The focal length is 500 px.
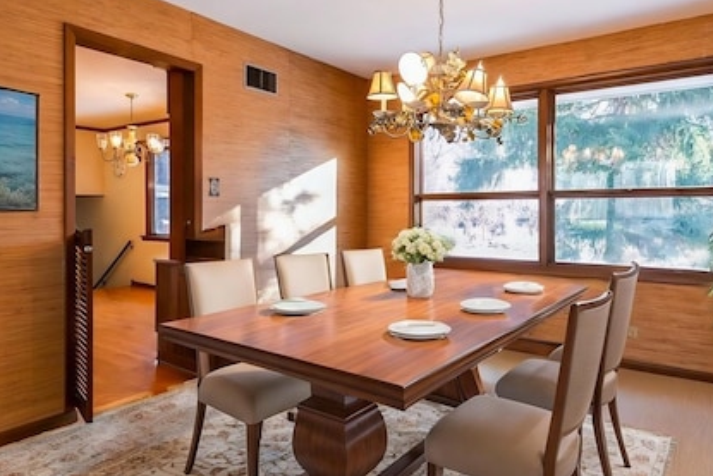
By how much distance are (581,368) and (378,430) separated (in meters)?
0.83

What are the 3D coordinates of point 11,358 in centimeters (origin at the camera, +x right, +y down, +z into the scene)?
(-196, 68, 287)

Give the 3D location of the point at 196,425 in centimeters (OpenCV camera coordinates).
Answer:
(-78, 91, 250)

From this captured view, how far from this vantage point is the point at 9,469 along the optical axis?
2.53 m

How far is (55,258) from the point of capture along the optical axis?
3047mm

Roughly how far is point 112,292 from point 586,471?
7.07 meters

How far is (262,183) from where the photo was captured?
443cm

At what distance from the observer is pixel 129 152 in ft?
21.7

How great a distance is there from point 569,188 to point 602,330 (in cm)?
303

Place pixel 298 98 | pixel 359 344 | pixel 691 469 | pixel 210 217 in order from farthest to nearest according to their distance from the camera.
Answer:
pixel 298 98
pixel 210 217
pixel 691 469
pixel 359 344

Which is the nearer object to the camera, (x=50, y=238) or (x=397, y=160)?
(x=50, y=238)

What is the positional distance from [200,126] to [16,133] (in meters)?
1.31

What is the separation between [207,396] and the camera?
241cm

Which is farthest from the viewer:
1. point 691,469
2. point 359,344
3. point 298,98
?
point 298,98

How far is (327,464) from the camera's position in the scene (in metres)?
1.99

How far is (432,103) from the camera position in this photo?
270 centimetres

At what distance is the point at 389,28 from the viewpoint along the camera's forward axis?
4.07 m

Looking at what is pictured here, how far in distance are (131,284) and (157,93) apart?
11.2ft

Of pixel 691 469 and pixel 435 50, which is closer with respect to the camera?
pixel 691 469

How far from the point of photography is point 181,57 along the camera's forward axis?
369 cm

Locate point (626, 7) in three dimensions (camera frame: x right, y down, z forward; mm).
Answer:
(1988, -1703, 3652)

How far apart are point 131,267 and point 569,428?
7716mm

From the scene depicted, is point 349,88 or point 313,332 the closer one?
point 313,332
